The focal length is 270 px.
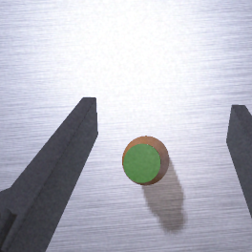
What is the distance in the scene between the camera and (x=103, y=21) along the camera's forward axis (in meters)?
0.388

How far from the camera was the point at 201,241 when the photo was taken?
0.350 metres

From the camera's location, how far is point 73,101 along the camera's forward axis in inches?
15.17

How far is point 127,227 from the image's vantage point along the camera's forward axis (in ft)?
1.194

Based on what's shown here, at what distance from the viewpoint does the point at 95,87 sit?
1.255 ft

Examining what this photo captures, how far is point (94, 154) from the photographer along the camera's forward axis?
376mm

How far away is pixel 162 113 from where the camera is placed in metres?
0.366

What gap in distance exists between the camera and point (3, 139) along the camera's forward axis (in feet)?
1.297

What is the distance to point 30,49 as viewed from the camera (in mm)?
400
